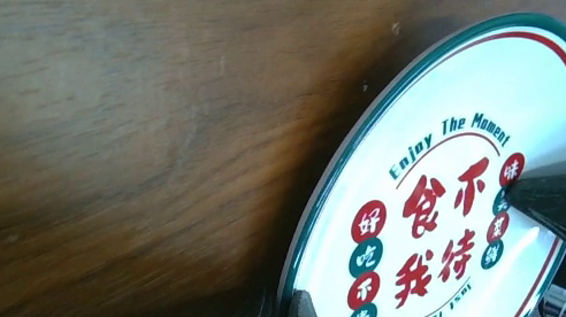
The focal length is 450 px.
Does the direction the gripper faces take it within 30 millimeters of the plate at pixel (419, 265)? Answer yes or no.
no
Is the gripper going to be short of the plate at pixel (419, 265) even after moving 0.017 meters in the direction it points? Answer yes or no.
yes
